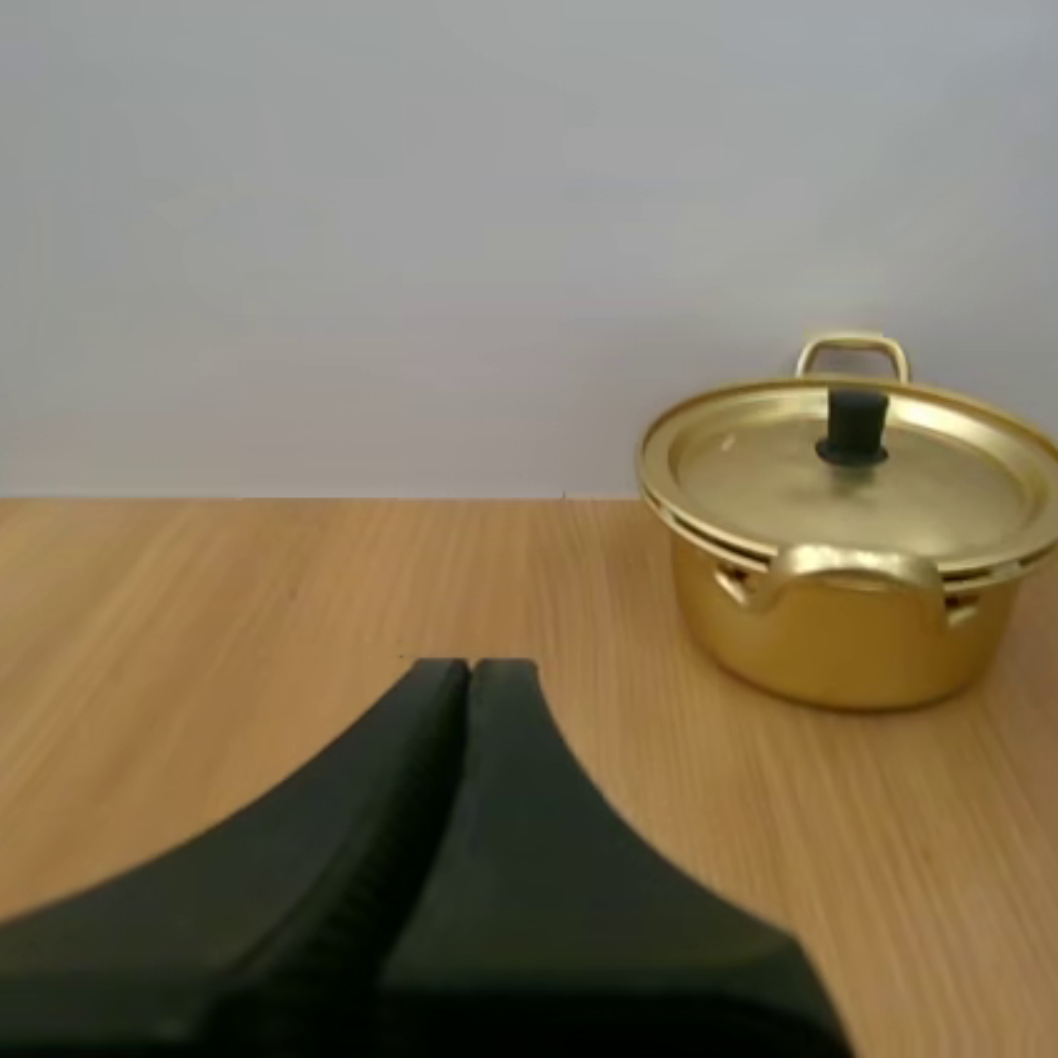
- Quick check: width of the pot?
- Approximately 160 mm.
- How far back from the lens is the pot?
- Approximately 339 mm.
